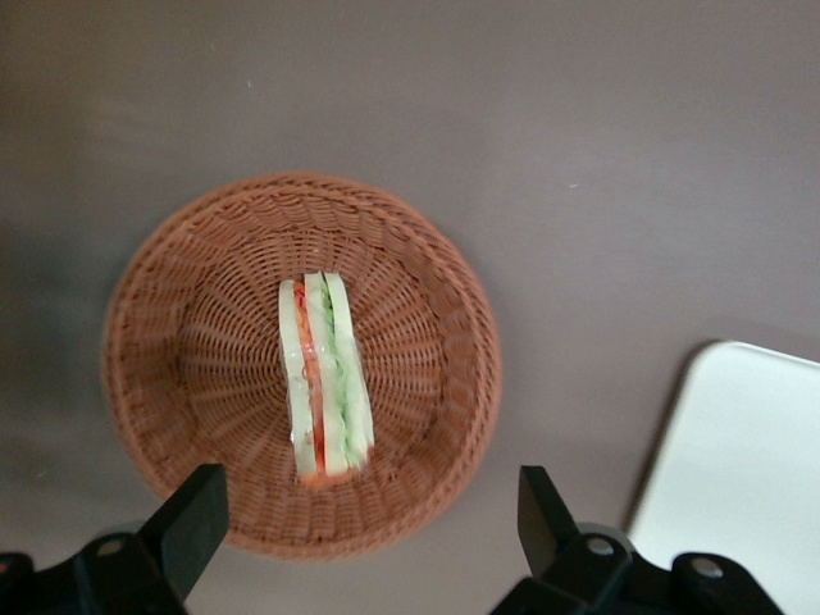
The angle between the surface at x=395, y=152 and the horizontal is 0 degrees.
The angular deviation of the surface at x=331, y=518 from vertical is 37 degrees.
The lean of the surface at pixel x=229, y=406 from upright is 87 degrees.
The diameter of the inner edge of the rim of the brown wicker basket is 11 inches.
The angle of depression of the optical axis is 82 degrees.
